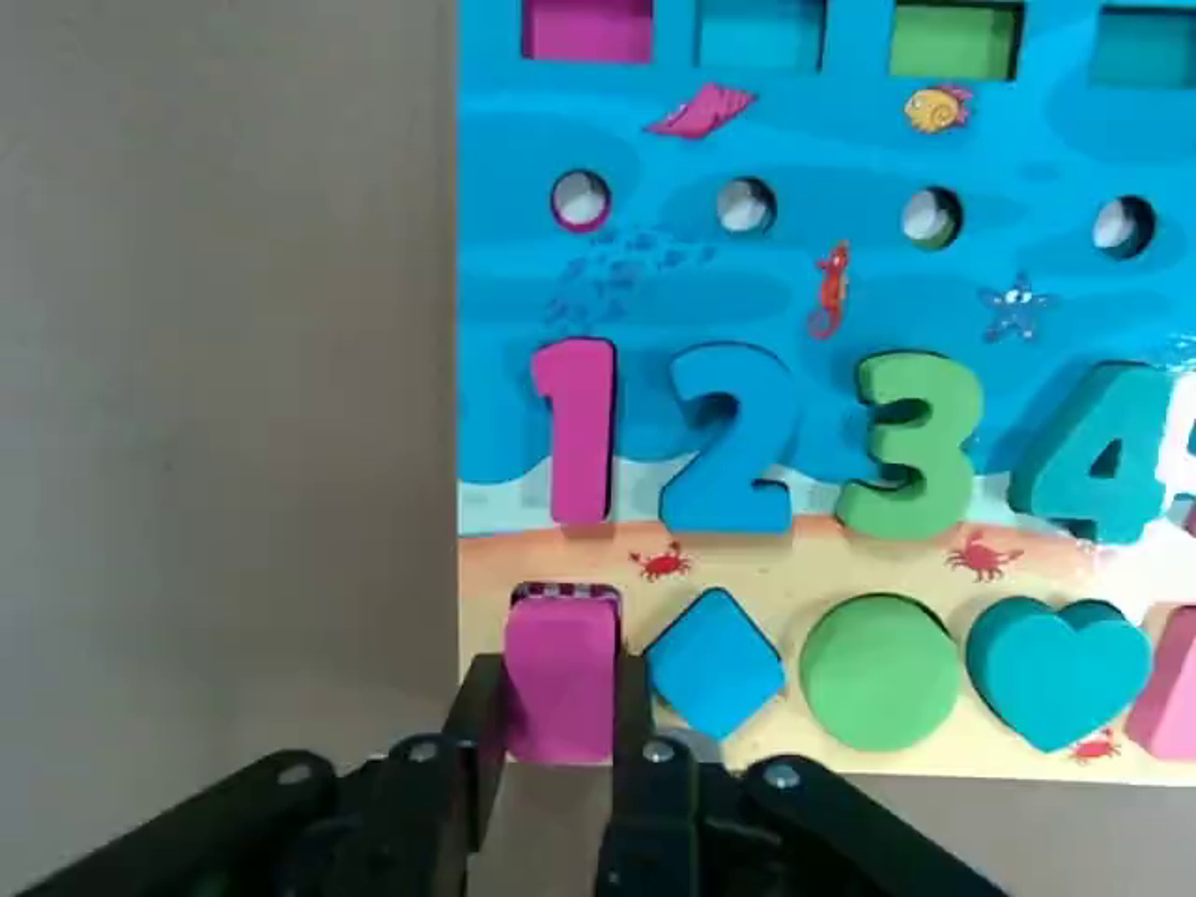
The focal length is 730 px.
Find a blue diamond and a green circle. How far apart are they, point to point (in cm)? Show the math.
Blue diamond: pixel (711, 656), depth ≈ 15.4 cm
Green circle: pixel (881, 673), depth ≈ 15.4 cm
Difference in the image plane ≈ 3.7 cm
Depth difference = 15.4 − 15.4 = 0.0 cm
Distance = √(difference in the image plane² + depth difference²) = √(3.7² + 0.0²) = 3.7 cm
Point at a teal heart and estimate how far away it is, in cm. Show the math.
Position in the image: (1058, 664)
Edge pixels: (989, 608), (1118, 715)
Size in the image = √((1118 − 989)² + (715 − 608)²) = 168 px
True size ≈ 3.7 cm
Distance = focal length × true size ÷ size in the image = 730 × 3.7 ÷ 168 = 16.1 cm
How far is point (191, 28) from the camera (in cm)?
14.1
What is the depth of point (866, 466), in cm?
15.0
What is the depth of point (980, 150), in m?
0.14
